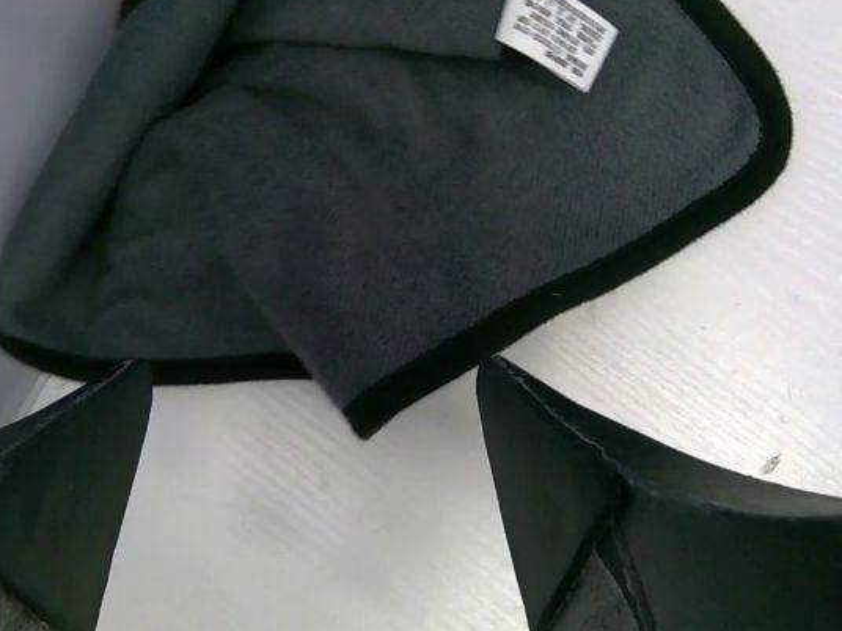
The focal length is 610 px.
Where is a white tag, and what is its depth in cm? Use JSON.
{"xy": [555, 27], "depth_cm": 17.1}
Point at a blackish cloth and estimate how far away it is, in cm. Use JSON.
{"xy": [418, 181], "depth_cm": 19.2}
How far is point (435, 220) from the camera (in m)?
0.194
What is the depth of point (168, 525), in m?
0.226
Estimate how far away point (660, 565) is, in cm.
6.6
